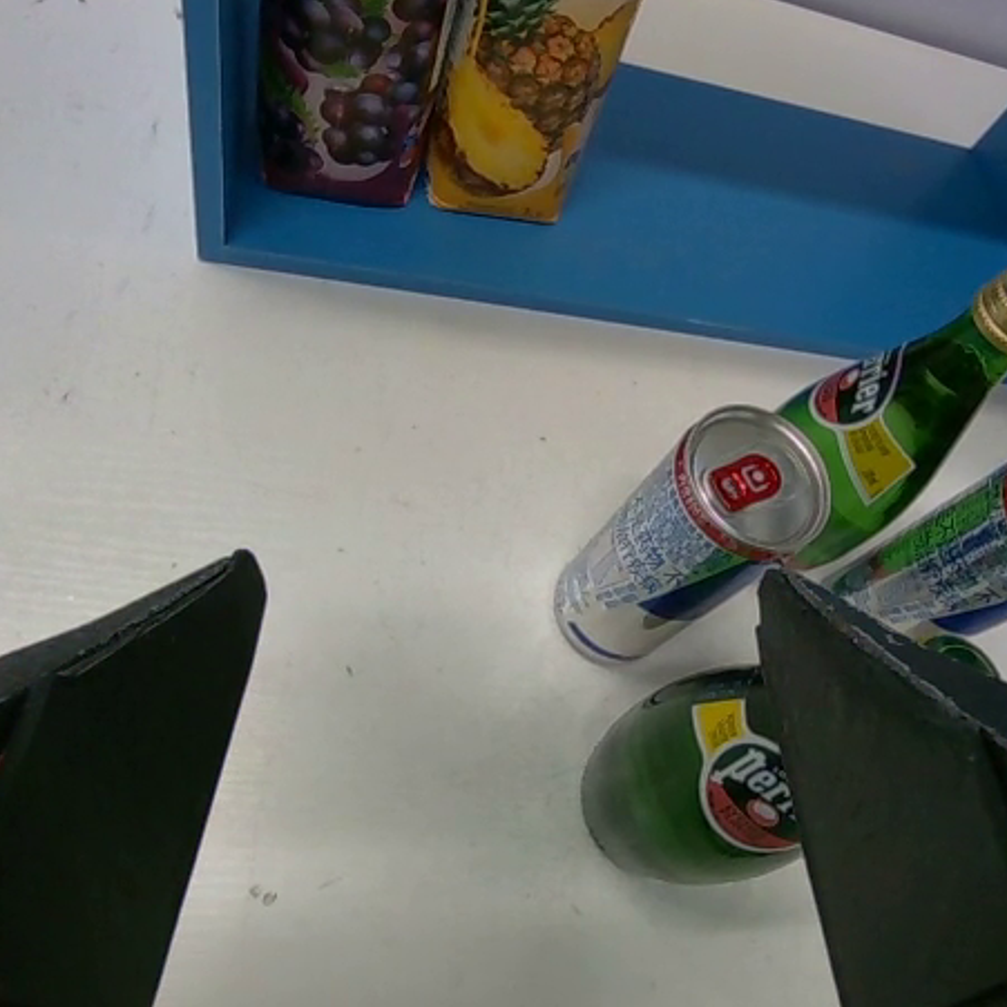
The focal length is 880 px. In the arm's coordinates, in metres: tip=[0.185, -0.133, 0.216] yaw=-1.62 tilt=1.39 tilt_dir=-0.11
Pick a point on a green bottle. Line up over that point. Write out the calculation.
Green bottle: pixel (686, 798)
Going straight down, the gripper lands at: (346, 785)
Error right in the image ≈ 0.090 m
Error up in the image ≈ -0.013 m
Image right, in the arm's axes = (cos(yaw), sin(yaw)) = (cos(-1.62), sin(-1.62)) = (-0.049, -0.999)
Image up, in the arm's axes = (-sin(yaw), cos(yaw)) = (0.999, -0.049)
Move = error right × image right + error up × image up = 0.090 × (-0.049, -0.999) + (-0.013) × (0.999, -0.049) = (-0.017, -0.089) m
Target = tip + move = (0.185, -0.133) + (-0.017, -0.089) = (0.168, -0.222) m
Distance to move = √((-0.017)² + (-0.089)²) = 0.091 m
Lined up before the move (within 0.02 m)? 0.091 ≥ 0.02, so no
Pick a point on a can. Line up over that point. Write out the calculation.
Can: pixel (735, 496)
Going straight down, the gripper lands at: (346, 785)
Error right in the image ≈ 0.094 m
Error up in the image ≈ 0.072 m
Image right, in the arm's axes = (cos(yaw), sin(yaw)) = (cos(-1.62), sin(-1.62)) = (-0.049, -0.999)
Image up, in the arm's axes = (-sin(yaw), cos(yaw)) = (0.999, -0.049)
Move = error right × image right + error up × image up = 0.094 × (-0.049, -0.999) + 0.072 × (0.999, -0.049) = (0.067, -0.097) m
Target = tip + move = (0.185, -0.133) + (0.067, -0.097) = (0.252, -0.230) m
Distance to move = √(0.067² + (-0.097)²) = 0.118 m
Lined up before the move (within 0.02 m)? 0.118 ≥ 0.02, so no
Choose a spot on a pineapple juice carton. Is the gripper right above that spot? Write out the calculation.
Pineapple juice carton: pixel (548, 7)
Going straight down, the gripper lands at: (346, 785)
Error right in the image ≈ 0.027 m
Error up in the image ≈ 0.276 m
Image right, in the arm's axes = (cos(yaw), sin(yaw)) = (cos(-1.62), sin(-1.62)) = (-0.049, -0.999)
Image up, in the arm's axes = (-sin(yaw), cos(yaw)) = (0.999, -0.049)
Move = error right × image right + error up × image up = 0.027 × (-0.049, -0.999) + 0.276 × (0.999, -0.049) = (0.274, -0.040) m
Target = tip + move = (0.185, -0.133) + (0.274, -0.040) = (0.459, -0.173) m
Distance to move = √(0.274² + (-0.040)²) = 0.277 m
Lined up (within 0.02 m)? 0.277 ≥ 0.02, so no
